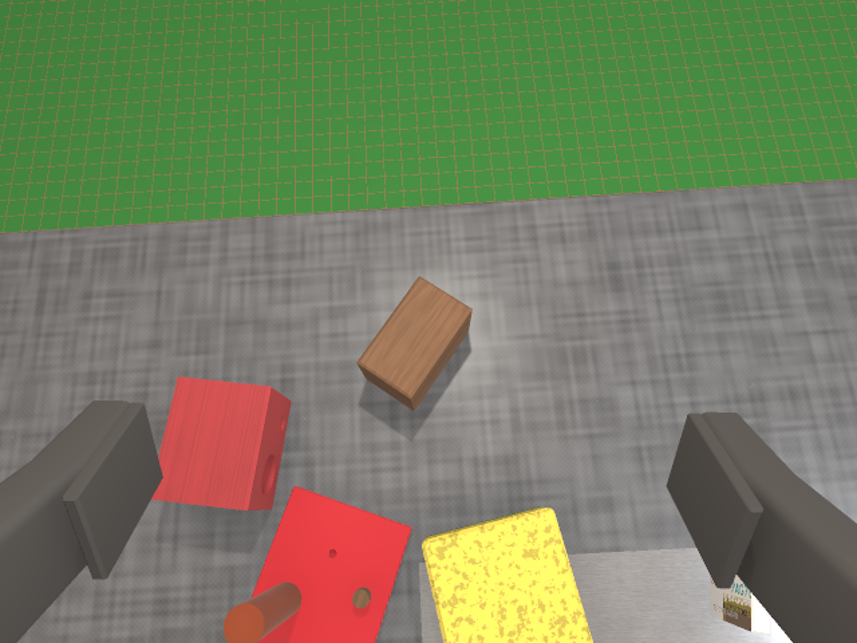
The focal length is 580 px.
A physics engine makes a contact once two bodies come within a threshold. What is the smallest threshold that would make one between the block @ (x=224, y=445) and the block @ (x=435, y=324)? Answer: 4.6 centimeters
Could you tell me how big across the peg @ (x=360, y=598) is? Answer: 0.9 centimeters
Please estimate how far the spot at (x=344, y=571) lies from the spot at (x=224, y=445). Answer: 9.3 centimeters
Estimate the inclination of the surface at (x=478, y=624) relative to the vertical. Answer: 90 degrees
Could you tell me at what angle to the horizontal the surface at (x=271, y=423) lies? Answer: 90 degrees
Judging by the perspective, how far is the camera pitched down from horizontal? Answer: 73 degrees
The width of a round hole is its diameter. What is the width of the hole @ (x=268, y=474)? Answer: 2.2 centimeters
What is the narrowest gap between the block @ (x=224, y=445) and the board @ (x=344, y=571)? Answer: 0.9 centimeters
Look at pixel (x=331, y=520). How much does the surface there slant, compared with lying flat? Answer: 0 degrees
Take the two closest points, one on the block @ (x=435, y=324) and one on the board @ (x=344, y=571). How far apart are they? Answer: 6.1 centimeters
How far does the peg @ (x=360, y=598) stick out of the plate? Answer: 0.9 centimeters
